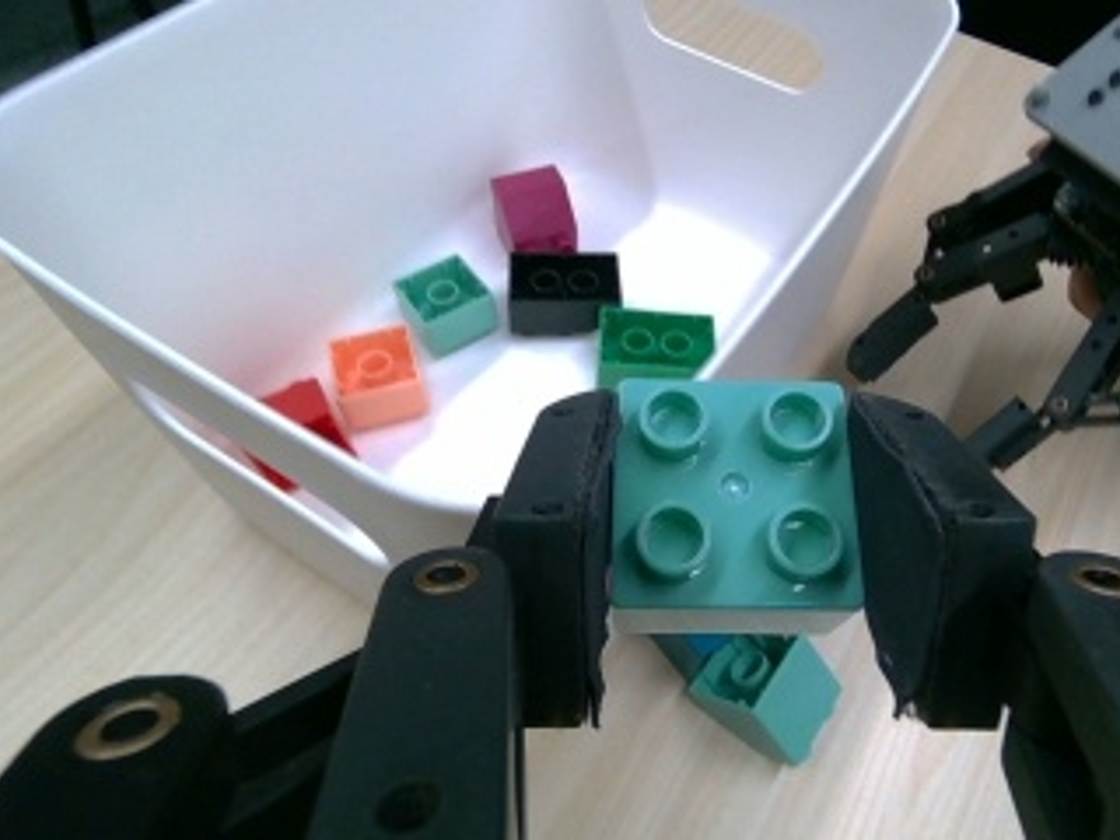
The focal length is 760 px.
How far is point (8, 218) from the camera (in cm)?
17.8
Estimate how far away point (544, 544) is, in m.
0.07
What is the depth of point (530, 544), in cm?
7.2
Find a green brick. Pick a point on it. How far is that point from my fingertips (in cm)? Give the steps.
Where the fingertips would meet: pixel (737, 463), depth ≈ 11.2 cm
Green brick: pixel (449, 306), depth ≈ 31.4 cm
Forward = object depth − fingertip depth = 31.4 − 11.2 = 20.2 cm
Right of the fingertips ≈ -10.0 cm
Down from the fingertips ≈ -5.3 cm
Total distance = √(forward² + right² + down²) = √(20.2² + (-10.0)² + (-5.3)²) = 23.2 cm
